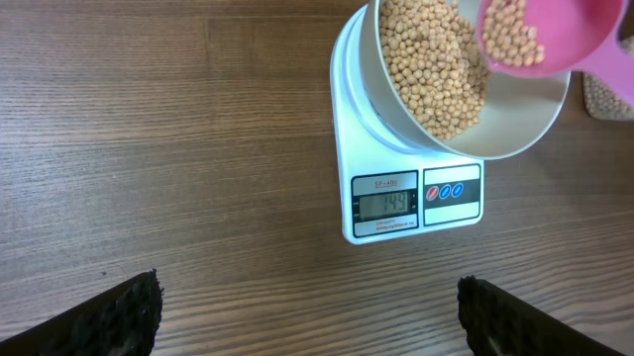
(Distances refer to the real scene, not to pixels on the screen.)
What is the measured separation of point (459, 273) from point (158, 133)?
31.3 cm

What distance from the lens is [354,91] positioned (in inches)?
10.13

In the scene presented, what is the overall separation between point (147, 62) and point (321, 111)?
0.479 feet

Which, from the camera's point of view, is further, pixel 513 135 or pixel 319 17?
pixel 319 17

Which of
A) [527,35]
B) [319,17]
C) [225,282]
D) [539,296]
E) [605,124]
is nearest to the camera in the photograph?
[527,35]

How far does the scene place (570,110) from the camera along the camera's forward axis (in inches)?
15.08

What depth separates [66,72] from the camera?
0.233 m

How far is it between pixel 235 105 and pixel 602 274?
47.8 cm

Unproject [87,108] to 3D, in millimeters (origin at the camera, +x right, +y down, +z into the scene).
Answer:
(-171, -53, 237)

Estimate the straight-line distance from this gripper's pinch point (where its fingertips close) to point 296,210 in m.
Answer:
0.188

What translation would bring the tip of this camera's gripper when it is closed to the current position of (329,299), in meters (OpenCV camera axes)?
(0.012, 0.075, 0.195)

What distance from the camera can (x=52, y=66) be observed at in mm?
231

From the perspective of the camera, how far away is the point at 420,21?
0.254 metres

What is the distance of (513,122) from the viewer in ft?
0.840

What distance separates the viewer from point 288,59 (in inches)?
11.12

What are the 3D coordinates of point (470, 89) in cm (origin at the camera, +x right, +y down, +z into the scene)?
(13.2, -7.8, 27.8)

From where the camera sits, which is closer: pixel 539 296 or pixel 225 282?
pixel 225 282

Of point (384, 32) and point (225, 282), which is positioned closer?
point (384, 32)

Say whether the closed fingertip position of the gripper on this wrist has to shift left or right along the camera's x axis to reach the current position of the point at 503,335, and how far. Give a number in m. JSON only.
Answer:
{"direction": "right", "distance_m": 0.047}

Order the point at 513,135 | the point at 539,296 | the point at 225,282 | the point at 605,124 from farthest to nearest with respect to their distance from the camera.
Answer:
the point at 605,124, the point at 539,296, the point at 225,282, the point at 513,135

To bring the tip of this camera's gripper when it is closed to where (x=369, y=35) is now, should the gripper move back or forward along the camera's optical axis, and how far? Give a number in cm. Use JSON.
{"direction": "forward", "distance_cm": 10.4}

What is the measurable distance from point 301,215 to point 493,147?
0.531 feet

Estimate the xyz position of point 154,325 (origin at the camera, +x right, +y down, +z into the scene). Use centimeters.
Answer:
(-4.8, 4.3, 9.3)

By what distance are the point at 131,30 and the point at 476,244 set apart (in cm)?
37.5

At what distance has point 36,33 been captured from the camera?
229 millimetres

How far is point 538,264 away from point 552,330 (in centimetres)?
37.0

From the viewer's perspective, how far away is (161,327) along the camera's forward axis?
0.817 ft
